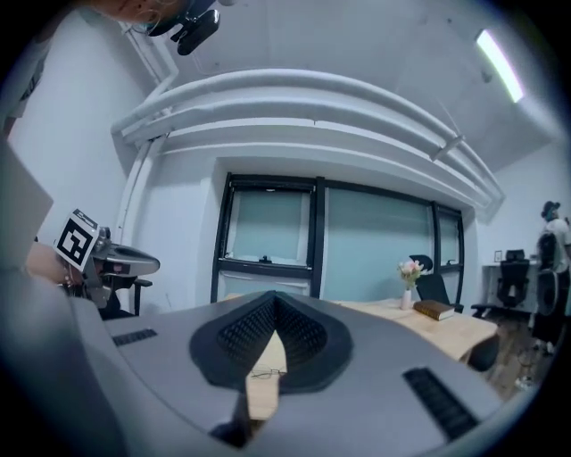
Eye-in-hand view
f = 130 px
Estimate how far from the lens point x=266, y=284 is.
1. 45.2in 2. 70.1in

1. 45.2in

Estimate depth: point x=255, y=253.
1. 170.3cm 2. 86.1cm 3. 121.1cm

3. 121.1cm

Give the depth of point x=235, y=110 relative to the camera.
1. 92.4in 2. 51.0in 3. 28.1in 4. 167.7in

3. 28.1in

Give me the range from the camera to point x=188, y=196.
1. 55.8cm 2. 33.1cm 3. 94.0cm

3. 94.0cm

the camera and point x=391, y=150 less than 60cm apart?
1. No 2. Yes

1. No

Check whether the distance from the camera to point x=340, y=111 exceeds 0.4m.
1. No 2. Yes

2. Yes

